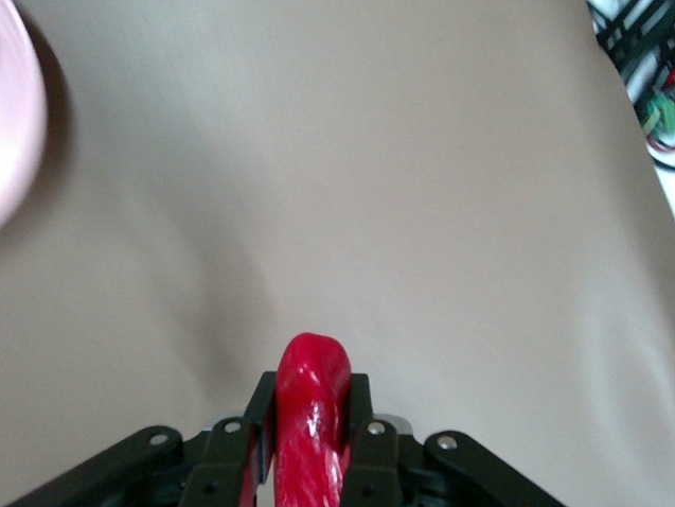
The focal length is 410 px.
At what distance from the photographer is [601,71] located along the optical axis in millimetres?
311

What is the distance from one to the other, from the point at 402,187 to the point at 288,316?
0.12 m

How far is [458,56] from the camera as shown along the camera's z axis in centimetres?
29.1

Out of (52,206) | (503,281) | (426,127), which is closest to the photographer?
(52,206)

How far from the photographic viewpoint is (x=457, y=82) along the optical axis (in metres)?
0.29

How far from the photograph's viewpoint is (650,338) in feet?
1.13

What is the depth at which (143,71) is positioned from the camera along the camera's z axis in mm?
255

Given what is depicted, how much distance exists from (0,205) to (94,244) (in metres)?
0.05

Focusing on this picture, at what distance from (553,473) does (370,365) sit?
19.4 centimetres

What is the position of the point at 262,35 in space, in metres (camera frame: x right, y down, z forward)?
(-0.049, -0.141, 0.266)

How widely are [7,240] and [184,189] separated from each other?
10.9 cm

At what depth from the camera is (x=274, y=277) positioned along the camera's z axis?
0.28 metres

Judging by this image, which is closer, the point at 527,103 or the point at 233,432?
the point at 233,432

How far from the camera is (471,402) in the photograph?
32.0 centimetres

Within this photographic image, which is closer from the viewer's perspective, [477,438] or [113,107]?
[113,107]

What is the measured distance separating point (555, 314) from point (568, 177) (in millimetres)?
108

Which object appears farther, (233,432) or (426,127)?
(426,127)

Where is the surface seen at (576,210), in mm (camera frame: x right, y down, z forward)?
(188, -34, 320)

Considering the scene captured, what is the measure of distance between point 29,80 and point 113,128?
0.05 meters

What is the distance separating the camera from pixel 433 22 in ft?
0.94

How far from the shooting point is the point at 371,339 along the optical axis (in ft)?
0.98

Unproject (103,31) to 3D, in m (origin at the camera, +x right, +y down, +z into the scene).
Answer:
(-0.142, -0.134, 0.249)

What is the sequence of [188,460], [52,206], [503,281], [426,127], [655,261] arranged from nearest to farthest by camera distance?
[188,460]
[52,206]
[426,127]
[503,281]
[655,261]
